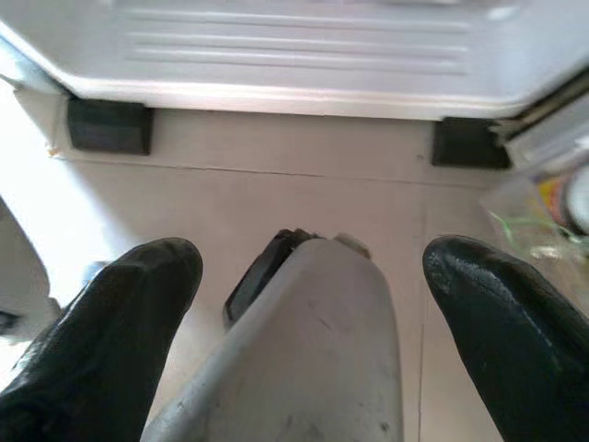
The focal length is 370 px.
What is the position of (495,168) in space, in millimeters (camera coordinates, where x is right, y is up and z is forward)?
(267, 67, 495)

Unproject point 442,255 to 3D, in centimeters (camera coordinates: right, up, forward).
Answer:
(3.6, -0.9, 9.2)

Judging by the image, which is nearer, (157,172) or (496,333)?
(496,333)

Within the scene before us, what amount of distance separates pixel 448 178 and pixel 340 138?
158 mm

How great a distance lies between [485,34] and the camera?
43.6cm

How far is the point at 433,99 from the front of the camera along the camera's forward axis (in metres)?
0.452

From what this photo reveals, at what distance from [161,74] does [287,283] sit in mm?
420

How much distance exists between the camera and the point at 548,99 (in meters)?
0.411

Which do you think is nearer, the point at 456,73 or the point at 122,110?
the point at 456,73

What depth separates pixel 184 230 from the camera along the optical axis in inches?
20.81

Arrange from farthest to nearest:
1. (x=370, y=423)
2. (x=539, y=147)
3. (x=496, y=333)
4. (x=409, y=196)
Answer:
(x=409, y=196)
(x=539, y=147)
(x=370, y=423)
(x=496, y=333)

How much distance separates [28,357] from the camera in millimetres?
58

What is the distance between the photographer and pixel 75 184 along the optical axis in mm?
551

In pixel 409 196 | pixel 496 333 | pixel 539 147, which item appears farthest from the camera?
pixel 409 196

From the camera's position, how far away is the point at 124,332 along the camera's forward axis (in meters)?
0.065

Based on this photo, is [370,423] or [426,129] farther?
[426,129]

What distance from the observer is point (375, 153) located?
521 millimetres

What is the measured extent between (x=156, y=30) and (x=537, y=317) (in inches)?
20.48

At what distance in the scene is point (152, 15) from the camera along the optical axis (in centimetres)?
46.7

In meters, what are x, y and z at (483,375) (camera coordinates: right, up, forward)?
(0.040, -0.033, 0.078)

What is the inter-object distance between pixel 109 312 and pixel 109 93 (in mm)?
517

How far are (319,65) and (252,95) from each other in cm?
9.1

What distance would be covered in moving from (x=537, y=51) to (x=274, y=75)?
29.2 cm
